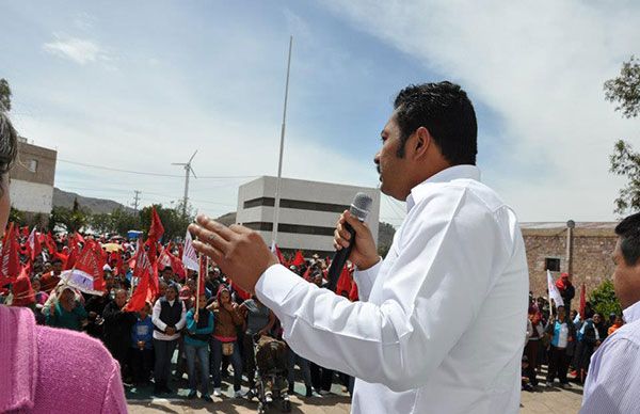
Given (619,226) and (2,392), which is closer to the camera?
(2,392)

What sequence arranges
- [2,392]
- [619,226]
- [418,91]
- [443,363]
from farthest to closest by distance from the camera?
[619,226] > [418,91] > [443,363] > [2,392]

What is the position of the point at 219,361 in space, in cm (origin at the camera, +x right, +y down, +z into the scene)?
(-179, 273, 873)

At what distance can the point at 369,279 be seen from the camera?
6.37 feet

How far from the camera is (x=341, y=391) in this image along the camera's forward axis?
9.67 metres

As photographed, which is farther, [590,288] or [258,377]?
[590,288]

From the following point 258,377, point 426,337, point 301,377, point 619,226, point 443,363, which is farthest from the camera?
point 301,377

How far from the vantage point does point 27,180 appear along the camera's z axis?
53750 millimetres

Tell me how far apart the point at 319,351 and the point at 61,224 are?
2266 inches

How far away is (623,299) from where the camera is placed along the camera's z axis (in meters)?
2.26

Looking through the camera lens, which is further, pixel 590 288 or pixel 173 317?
pixel 590 288

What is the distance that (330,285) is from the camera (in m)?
1.84

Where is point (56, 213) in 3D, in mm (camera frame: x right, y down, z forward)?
(-29979, 787, 55938)

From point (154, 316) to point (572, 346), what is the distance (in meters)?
9.53

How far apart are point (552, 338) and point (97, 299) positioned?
10.1m

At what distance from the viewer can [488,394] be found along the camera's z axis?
1.35m

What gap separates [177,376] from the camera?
31.3 ft

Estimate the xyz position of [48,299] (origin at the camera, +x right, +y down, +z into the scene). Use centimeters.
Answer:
(-439, 149, 797)

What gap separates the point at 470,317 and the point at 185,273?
13.1 m

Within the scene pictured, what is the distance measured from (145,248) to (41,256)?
6.46 m

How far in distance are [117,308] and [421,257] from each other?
842 cm

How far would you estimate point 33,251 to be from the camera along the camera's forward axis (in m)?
13.7

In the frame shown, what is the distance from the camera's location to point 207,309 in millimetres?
8773
